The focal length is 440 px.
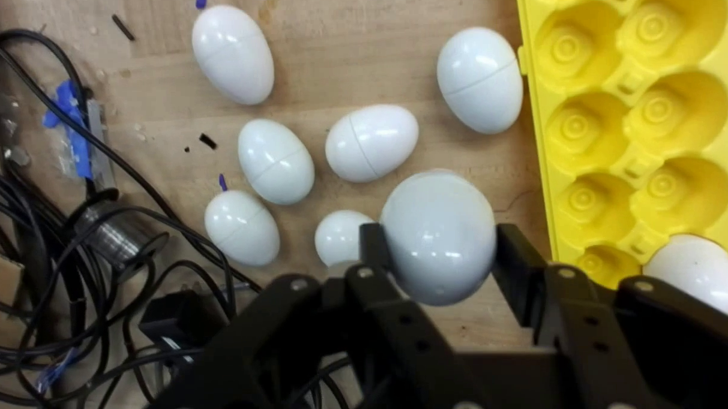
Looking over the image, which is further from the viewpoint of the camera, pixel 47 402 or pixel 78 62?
pixel 47 402

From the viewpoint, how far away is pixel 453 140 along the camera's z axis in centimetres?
29.8

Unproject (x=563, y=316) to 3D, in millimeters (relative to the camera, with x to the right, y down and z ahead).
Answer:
(45, 25, 100)

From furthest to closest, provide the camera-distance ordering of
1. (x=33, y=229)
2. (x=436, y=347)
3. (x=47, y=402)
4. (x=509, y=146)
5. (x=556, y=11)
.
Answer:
(x=47, y=402) > (x=33, y=229) > (x=509, y=146) > (x=556, y=11) > (x=436, y=347)

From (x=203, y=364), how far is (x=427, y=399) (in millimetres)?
45

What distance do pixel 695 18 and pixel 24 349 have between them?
54.1 centimetres

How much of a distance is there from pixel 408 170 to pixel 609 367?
235mm

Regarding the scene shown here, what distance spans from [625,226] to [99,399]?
478 millimetres

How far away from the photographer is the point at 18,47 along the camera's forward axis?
340 millimetres

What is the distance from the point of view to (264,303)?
0.11 metres

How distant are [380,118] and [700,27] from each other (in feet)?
0.59

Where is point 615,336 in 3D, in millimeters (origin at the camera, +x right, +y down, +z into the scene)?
(53, 28, 93)

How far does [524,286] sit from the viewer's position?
0.456ft

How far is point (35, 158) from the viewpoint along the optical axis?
36.8cm

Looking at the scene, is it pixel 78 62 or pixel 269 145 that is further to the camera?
pixel 78 62

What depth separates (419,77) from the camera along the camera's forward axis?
0.29 m

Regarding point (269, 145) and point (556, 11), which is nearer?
point (556, 11)

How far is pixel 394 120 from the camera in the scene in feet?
0.89

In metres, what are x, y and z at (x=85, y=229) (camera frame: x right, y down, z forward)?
(-0.207, 0.019, 0.326)

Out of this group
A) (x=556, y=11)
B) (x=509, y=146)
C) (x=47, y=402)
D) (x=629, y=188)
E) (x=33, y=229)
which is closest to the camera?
(x=556, y=11)

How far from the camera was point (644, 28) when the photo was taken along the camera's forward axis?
243mm

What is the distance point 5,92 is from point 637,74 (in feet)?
1.47

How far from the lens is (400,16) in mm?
281
